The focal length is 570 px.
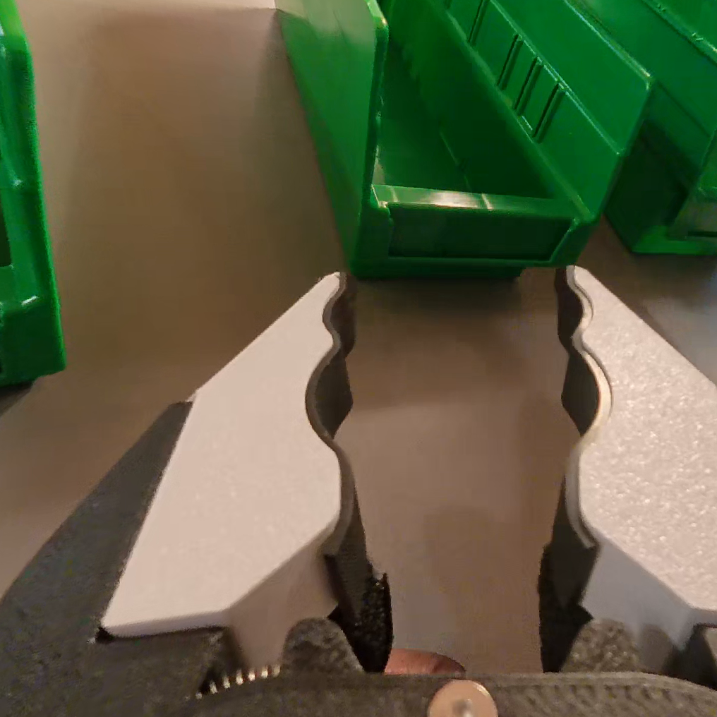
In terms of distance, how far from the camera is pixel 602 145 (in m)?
0.202

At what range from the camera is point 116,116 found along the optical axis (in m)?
0.279

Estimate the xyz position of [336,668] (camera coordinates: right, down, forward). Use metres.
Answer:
(-0.001, 0.031, 0.060)

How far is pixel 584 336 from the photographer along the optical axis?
0.327 ft

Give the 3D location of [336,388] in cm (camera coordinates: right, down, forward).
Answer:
(-0.2, 0.5, 10.5)

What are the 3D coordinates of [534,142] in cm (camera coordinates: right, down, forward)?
(8.2, -9.8, 24.2)

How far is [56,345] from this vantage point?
0.154 meters

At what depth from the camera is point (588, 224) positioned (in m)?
0.209

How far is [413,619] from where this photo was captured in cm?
15.9

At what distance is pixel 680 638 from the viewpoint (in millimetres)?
59

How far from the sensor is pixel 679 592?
0.195ft

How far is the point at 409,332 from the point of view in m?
0.227
